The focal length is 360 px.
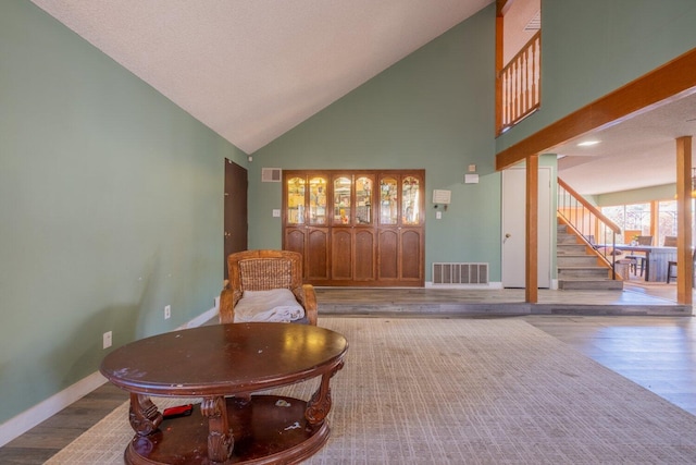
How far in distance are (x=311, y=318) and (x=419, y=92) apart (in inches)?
189

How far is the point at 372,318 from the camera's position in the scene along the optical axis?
4.67 metres

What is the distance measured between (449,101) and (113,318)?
577 cm

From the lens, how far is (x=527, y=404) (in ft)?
7.82

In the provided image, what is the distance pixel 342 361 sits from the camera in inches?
75.3

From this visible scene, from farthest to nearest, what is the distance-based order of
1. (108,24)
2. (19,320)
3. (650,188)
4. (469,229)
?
(650,188) → (469,229) → (108,24) → (19,320)

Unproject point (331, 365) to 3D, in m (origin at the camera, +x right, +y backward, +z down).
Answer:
(-0.08, -1.78, 0.66)

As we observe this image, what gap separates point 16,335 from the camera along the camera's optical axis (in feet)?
6.47

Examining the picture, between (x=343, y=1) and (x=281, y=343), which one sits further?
(x=343, y=1)

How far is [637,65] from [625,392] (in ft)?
9.02

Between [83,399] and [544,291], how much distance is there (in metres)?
6.16

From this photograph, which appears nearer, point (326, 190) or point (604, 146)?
point (604, 146)

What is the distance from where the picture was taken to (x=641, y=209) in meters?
12.3

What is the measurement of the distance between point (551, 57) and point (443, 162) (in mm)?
2189

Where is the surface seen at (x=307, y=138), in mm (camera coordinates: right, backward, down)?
(-714, -6281, -1639)

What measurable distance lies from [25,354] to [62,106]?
4.92ft

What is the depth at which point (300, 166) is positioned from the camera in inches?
248

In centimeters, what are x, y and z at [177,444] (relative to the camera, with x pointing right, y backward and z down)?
(-85, -179, 106)

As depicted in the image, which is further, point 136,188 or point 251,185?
point 251,185

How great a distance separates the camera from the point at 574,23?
161 inches

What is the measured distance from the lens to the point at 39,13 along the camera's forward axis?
6.88ft

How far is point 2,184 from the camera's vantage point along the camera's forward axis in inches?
73.5

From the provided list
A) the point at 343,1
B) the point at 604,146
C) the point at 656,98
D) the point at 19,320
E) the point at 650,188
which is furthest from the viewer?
the point at 650,188
